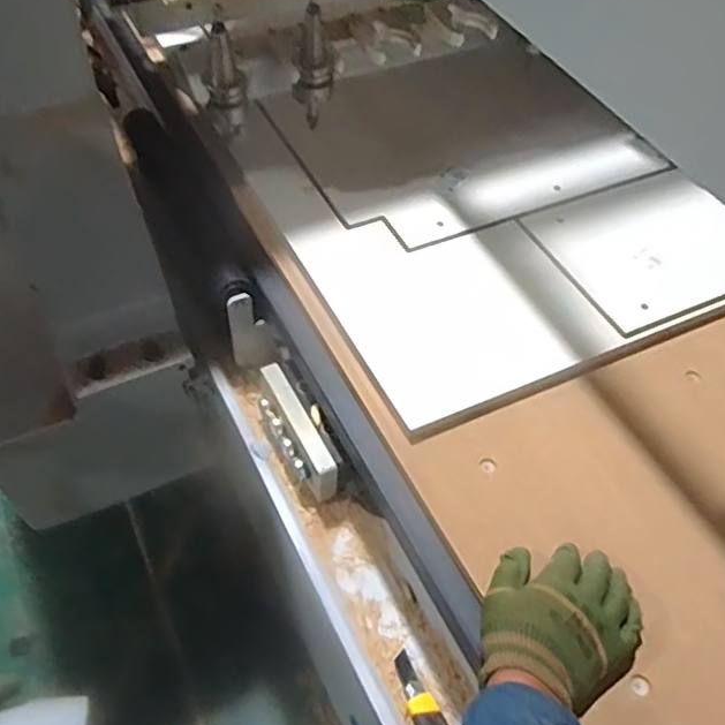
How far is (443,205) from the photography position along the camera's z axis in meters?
0.928

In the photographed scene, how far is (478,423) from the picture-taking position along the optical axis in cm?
72.3

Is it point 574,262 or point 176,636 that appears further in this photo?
point 176,636

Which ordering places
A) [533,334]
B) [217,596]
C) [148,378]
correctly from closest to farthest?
[533,334] < [148,378] < [217,596]

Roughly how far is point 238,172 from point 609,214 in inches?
19.94

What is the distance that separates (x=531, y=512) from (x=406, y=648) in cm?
20.7

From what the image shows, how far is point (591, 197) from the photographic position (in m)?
0.972

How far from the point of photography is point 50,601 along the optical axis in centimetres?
151.2

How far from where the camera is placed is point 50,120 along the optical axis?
86.2 cm

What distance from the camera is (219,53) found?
0.783m

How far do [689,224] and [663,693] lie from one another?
0.641 metres

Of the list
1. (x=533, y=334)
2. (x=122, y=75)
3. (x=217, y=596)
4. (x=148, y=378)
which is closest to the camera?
(x=533, y=334)

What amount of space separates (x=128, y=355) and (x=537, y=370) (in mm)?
529

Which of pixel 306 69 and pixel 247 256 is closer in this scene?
pixel 306 69

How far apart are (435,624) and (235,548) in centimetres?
92.7

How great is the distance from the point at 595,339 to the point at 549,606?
366 mm

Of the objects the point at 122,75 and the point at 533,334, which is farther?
the point at 122,75

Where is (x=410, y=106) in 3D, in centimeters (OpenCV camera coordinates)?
(7.0, -37.0, 103.5)

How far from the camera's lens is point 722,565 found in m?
0.646

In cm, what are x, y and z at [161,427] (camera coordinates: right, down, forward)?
(-29.5, 9.7, 97.1)

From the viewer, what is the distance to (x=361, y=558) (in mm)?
774

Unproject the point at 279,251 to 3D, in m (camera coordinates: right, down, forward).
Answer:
(-0.104, -0.134, 0.852)

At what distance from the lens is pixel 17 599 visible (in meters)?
1.473
